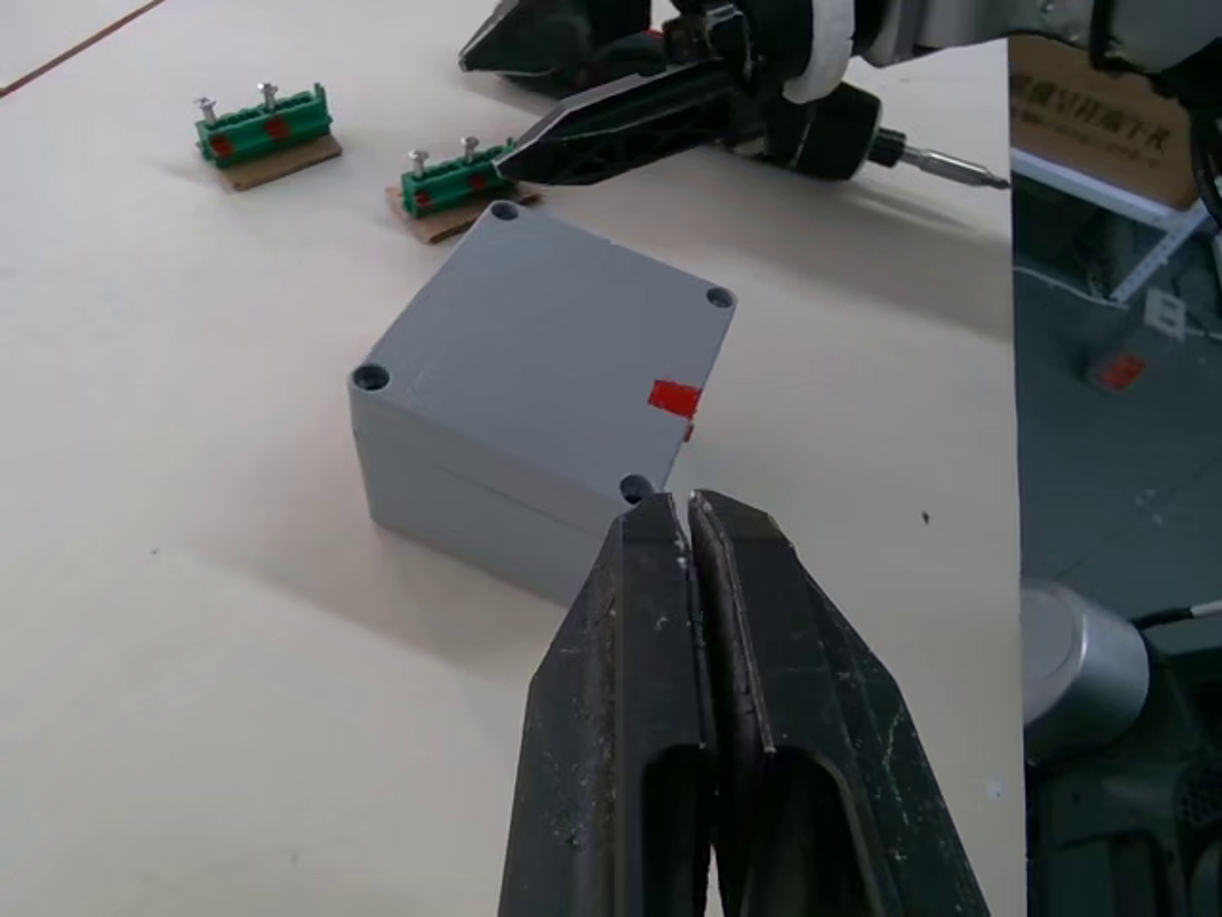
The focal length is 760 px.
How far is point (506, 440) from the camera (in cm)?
15.9
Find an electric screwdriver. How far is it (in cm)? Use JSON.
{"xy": [915, 161], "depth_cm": 32.8}
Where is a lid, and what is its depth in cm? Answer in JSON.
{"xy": [541, 333], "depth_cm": 17.9}
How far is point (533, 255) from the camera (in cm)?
19.3
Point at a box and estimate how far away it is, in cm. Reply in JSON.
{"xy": [501, 501], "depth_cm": 17.2}
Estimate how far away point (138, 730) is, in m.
0.166
